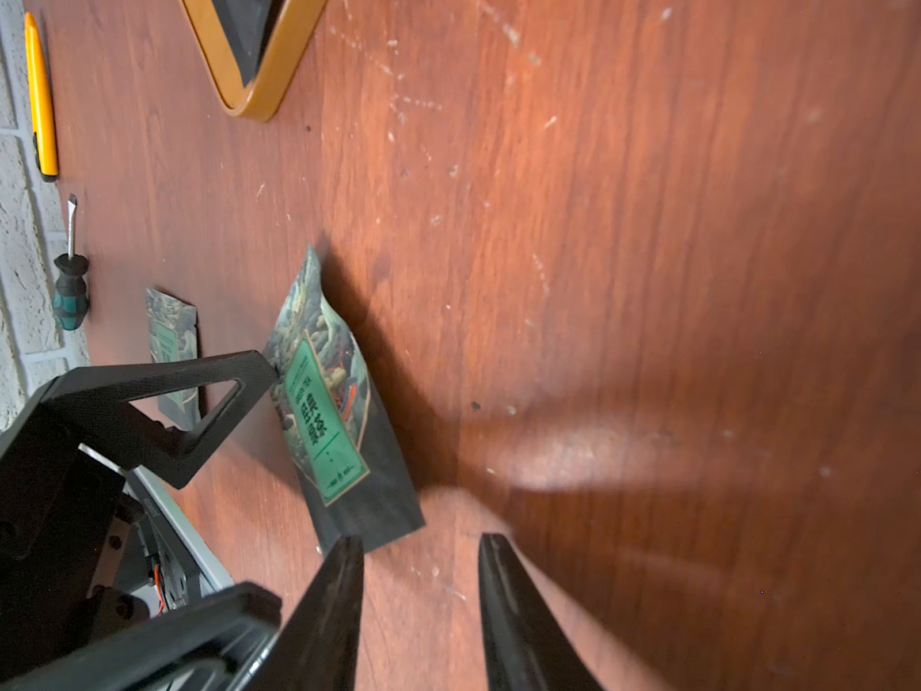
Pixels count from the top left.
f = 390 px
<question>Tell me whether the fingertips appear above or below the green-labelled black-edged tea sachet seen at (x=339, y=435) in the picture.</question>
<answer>Below.</answer>
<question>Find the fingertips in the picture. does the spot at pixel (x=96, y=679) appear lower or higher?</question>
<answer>Lower.</answer>
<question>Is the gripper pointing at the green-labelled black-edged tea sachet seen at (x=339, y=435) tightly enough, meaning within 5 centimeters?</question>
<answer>Yes.</answer>
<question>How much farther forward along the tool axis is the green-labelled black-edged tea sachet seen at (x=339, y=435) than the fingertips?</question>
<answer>About 39 millimeters.</answer>
